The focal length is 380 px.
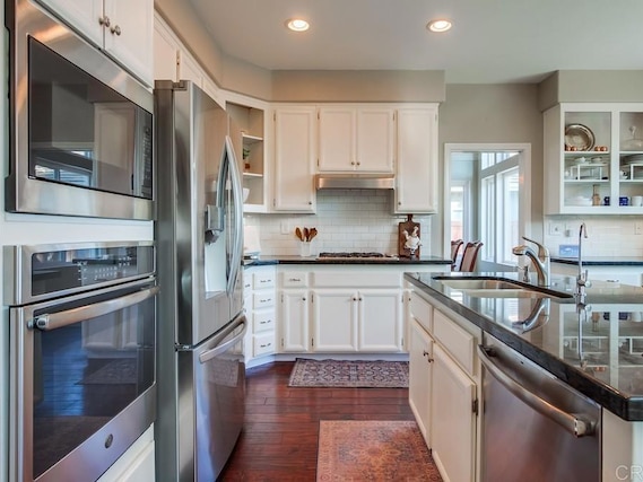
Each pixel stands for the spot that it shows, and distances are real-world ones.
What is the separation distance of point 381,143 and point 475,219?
3.90m

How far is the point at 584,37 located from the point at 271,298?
10.6ft

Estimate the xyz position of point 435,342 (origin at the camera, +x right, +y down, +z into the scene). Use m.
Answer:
(0.50, 0.45, 1.66)

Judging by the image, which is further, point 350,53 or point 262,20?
point 350,53

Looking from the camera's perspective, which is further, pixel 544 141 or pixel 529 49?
pixel 544 141

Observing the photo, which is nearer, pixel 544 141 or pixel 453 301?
pixel 453 301

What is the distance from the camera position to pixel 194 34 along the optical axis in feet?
8.36

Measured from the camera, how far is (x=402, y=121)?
3.54 meters

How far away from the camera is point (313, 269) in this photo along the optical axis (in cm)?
325

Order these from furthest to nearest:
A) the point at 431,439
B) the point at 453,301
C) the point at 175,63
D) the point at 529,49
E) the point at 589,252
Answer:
the point at 589,252, the point at 529,49, the point at 175,63, the point at 431,439, the point at 453,301

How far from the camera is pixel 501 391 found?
1.06 meters

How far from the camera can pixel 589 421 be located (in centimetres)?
69

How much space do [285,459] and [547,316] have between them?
57.5 inches

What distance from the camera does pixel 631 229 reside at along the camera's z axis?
380 cm

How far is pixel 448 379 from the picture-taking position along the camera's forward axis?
4.85 ft

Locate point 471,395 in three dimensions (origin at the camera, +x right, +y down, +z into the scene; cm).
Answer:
(49, 51, 124)

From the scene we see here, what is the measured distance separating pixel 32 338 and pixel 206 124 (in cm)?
104

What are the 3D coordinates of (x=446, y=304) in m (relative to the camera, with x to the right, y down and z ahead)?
(0.46, 0.23, 1.39)

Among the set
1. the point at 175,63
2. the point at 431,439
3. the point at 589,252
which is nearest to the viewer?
the point at 431,439

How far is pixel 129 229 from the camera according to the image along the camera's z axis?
121cm

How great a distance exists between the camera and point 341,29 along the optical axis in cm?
284

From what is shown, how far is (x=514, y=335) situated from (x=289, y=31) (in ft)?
9.06

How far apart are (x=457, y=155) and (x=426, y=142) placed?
3194 mm
